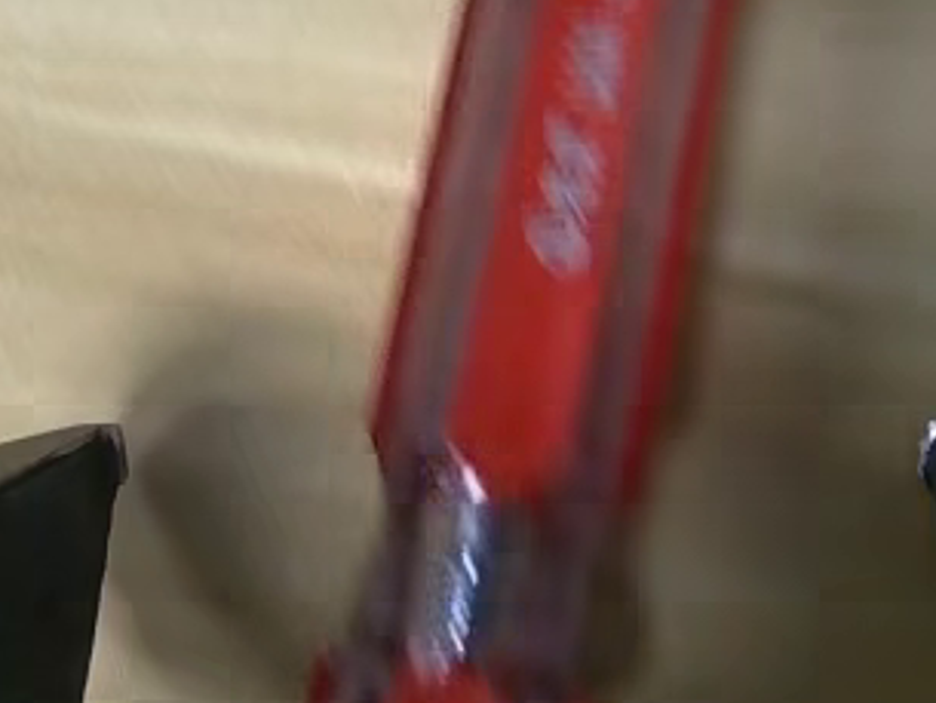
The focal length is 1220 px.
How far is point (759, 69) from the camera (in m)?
0.11
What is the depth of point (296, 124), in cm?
11.6
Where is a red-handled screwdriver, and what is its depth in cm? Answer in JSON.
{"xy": [526, 372], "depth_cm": 9.0}
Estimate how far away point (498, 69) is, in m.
0.10
